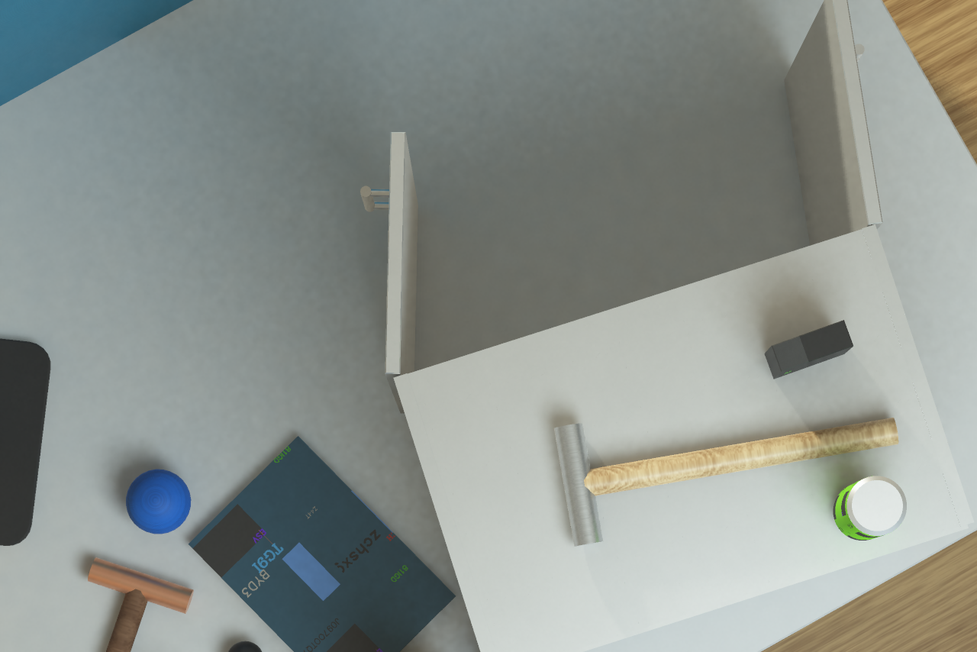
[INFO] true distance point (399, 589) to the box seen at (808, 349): 0.74m
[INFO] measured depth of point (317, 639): 3.71m
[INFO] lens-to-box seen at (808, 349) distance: 3.14m
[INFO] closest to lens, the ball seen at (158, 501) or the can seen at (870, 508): The can
